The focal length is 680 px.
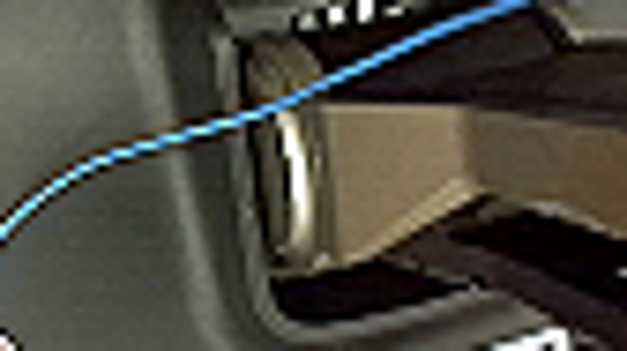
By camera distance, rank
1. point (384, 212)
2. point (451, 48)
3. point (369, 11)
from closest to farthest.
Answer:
point (384, 212), point (451, 48), point (369, 11)

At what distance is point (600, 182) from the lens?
190 mm

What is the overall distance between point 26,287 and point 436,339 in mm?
246

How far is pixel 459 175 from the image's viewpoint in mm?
236

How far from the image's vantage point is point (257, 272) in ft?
1.180

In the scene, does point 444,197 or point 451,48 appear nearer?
point 444,197

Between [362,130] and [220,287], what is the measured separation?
0.488 ft

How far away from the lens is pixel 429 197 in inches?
9.86

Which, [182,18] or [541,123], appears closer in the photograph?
[541,123]

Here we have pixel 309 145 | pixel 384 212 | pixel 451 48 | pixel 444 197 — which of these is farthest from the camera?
pixel 451 48

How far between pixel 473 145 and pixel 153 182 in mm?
192

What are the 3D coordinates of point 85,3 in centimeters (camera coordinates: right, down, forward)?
(-12.2, -9.2, 34.6)

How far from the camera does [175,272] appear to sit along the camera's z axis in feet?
1.207

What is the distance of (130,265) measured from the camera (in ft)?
1.180

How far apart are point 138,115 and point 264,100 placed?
7.9cm

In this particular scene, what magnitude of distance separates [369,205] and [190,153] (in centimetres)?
12.1

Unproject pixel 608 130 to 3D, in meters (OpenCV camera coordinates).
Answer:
(0.074, -0.012, 0.183)

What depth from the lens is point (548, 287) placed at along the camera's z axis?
225mm

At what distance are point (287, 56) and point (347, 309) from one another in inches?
6.06

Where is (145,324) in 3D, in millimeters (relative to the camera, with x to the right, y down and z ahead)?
(-92, 82, 365)

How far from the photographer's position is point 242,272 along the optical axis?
36.4cm

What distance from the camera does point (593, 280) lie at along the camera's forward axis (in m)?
0.222

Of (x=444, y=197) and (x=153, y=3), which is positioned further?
(x=153, y=3)
